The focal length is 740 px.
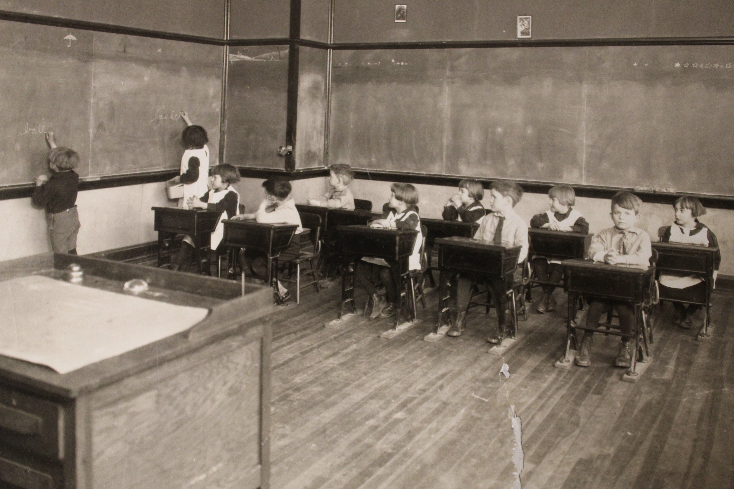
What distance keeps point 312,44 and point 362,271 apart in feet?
11.2

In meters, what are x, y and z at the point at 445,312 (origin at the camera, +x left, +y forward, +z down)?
(-0.58, 5.47, 0.50)

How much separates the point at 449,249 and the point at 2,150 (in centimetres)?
350

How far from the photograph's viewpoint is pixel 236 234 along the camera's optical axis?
5641mm

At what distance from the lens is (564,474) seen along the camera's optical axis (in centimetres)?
323

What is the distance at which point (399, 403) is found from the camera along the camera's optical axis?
4.00 metres

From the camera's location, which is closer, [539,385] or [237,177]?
[539,385]

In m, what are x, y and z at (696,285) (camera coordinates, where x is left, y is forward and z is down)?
(-2.35, 5.28, 0.29)

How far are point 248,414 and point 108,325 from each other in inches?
20.8

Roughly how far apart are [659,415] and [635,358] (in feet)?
2.02

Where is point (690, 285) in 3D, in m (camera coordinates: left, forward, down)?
(-2.31, 5.27, 0.29)

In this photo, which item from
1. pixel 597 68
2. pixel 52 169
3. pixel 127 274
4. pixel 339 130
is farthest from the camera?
pixel 339 130

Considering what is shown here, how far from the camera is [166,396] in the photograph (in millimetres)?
1968

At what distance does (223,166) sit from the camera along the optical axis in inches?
246

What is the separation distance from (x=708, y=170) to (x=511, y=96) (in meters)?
1.99

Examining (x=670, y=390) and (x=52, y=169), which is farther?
(x=52, y=169)

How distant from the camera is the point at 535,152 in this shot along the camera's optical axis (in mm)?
7465

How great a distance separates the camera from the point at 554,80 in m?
7.29

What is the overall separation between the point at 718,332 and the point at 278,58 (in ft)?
16.4

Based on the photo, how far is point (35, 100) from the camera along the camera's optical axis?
19.3ft

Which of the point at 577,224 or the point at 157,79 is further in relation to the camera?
the point at 157,79

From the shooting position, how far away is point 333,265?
685 cm

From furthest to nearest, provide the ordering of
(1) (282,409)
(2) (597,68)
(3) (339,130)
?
(3) (339,130) → (2) (597,68) → (1) (282,409)
